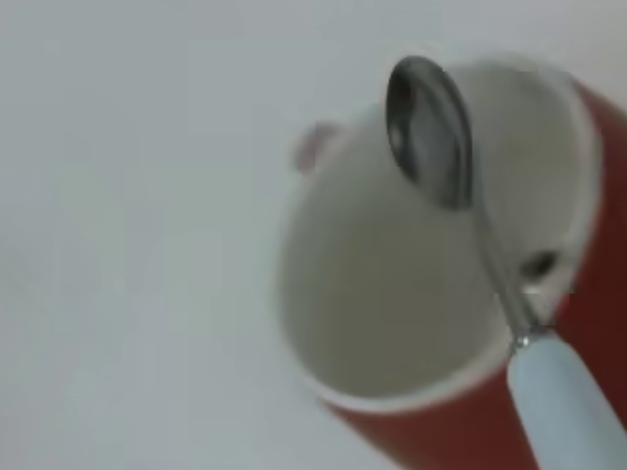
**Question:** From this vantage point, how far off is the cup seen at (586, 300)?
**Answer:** About 215 millimeters.

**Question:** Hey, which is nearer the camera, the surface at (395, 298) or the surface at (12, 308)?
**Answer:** The closer one is the surface at (395, 298).

